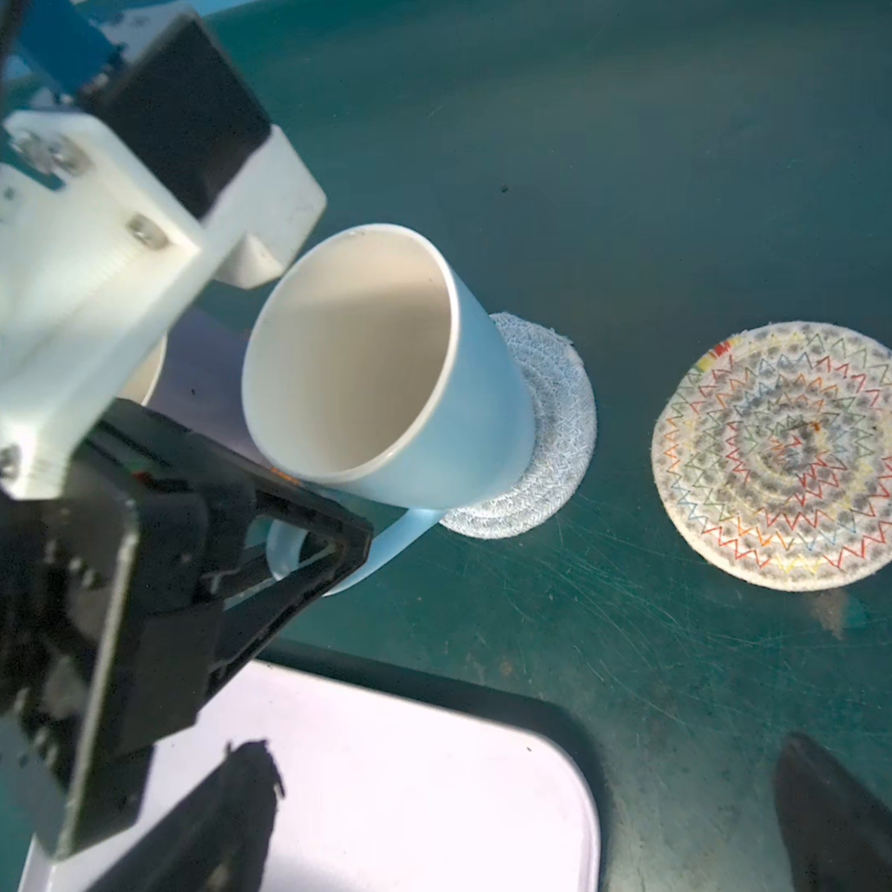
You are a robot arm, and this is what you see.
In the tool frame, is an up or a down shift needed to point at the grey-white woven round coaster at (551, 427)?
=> down
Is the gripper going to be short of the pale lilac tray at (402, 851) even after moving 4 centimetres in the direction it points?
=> yep
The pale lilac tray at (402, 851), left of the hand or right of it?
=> left
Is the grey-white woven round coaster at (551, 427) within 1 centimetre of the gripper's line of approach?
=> nope
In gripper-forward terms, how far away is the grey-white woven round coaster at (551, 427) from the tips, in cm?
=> 18.1
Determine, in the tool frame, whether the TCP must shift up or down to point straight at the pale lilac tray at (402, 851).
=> down
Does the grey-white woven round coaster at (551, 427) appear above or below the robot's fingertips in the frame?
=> above
